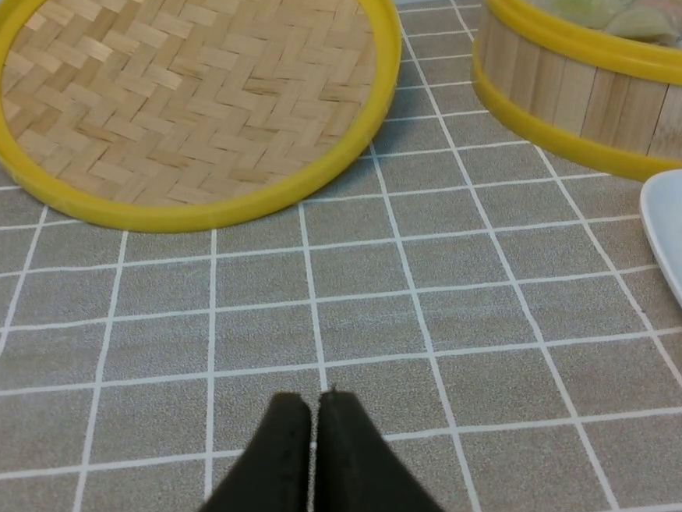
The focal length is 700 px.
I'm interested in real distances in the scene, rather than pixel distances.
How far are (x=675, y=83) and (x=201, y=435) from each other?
0.284 meters

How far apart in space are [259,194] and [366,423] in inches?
11.26

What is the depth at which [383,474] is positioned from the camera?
8.7 centimetres

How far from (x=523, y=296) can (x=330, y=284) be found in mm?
90

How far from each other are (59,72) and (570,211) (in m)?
0.318

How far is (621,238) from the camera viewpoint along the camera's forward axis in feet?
1.196

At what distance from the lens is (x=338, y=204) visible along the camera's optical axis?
39.0 centimetres

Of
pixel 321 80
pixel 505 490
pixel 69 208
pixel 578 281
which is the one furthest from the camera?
pixel 321 80

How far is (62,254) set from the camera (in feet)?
1.187

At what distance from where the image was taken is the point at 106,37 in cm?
46.0

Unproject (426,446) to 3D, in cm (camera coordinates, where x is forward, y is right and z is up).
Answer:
(27.1, 3.3, -7.3)

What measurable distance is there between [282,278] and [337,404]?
9.42 inches

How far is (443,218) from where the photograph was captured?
0.379 m

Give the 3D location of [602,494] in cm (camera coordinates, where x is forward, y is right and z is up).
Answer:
(25.6, 9.3, -8.5)

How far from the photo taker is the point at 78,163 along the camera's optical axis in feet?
1.310

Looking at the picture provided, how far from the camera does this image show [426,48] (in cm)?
53.5

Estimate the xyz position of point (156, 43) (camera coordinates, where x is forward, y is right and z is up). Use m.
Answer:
(0.465, -0.123, 0.141)

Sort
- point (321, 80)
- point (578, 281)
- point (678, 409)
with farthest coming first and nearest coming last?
point (321, 80) > point (578, 281) > point (678, 409)

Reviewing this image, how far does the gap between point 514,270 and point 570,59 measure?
0.402 feet

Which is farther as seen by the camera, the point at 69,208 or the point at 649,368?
the point at 69,208

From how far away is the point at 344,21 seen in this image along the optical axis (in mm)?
451

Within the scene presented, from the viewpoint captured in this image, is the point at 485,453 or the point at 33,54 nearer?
the point at 485,453

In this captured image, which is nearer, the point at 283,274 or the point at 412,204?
the point at 283,274
